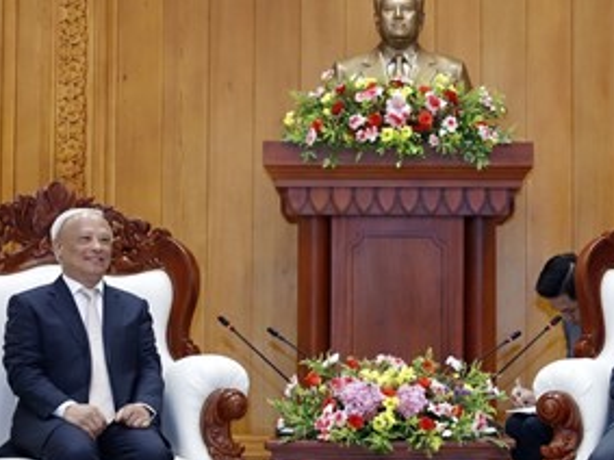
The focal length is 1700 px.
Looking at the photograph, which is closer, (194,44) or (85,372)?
(85,372)

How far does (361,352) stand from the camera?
21.2 ft

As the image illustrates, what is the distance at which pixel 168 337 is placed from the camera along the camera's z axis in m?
5.65

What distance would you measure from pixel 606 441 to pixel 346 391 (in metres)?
0.79

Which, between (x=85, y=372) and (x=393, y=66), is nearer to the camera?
(x=85, y=372)

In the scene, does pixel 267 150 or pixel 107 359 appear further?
pixel 267 150

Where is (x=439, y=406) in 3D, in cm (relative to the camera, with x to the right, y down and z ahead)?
(40, 53, 510)

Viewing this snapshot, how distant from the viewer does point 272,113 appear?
7.52m

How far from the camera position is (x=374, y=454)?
16.6ft

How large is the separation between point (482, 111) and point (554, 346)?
4.83 ft

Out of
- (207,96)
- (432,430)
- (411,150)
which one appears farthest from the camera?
(207,96)

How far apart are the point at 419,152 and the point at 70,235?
1592mm

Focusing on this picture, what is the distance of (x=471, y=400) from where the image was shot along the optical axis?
517cm

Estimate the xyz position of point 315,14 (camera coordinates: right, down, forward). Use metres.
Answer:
(0.04, -0.96, 7.55)

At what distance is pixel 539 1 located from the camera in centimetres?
750

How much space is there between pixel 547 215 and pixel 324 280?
1.37 m

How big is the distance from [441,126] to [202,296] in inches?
62.9

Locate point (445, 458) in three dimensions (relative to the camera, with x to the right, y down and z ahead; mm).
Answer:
(415, 683, 5068)

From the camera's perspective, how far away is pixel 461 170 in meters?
6.42

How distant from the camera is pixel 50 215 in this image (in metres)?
5.71

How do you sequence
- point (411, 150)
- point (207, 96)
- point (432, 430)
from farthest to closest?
point (207, 96) → point (411, 150) → point (432, 430)

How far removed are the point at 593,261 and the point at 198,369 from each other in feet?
4.50

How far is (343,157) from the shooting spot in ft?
21.2
